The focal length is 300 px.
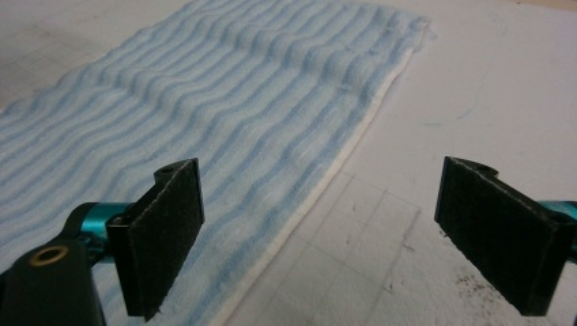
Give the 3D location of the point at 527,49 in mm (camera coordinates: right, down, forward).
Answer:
(185, -88, 226)

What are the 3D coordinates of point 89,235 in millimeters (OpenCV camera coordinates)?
(-47, 17, 69)

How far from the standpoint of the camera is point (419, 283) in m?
0.13

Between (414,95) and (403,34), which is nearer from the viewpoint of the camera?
(414,95)

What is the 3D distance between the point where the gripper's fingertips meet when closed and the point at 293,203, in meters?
0.05

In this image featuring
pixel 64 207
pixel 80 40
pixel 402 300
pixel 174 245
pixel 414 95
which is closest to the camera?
pixel 174 245

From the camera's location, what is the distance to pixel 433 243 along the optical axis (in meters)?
0.14

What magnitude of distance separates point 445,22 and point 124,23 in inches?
13.04

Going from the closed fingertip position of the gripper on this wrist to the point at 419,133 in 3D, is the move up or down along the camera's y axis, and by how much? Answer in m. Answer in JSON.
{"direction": "up", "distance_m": 0.027}

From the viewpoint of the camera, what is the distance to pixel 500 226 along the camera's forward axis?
71 mm

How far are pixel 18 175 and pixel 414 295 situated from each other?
0.25 m

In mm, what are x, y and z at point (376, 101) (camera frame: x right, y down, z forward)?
(63, -44, 209)

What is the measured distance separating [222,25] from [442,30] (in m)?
0.21

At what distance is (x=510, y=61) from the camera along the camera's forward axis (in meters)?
0.22

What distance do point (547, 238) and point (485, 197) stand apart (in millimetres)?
17

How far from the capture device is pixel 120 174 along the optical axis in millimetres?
185

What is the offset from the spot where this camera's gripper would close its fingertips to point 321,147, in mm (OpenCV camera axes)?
(13, -19, 75)

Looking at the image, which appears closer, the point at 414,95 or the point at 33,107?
the point at 414,95

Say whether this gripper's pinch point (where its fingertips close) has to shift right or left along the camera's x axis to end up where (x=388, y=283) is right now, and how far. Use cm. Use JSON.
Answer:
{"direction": "right", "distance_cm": 3.7}

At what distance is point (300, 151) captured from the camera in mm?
187

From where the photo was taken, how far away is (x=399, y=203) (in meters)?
0.16

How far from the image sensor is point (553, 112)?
0.18 m

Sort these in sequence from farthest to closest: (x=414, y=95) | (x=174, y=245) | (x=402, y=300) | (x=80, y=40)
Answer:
1. (x=80, y=40)
2. (x=414, y=95)
3. (x=402, y=300)
4. (x=174, y=245)

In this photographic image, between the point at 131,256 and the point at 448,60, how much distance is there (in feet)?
0.82

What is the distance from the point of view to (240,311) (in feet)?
0.43

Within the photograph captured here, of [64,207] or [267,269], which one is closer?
[267,269]

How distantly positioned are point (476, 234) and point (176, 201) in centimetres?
8.3
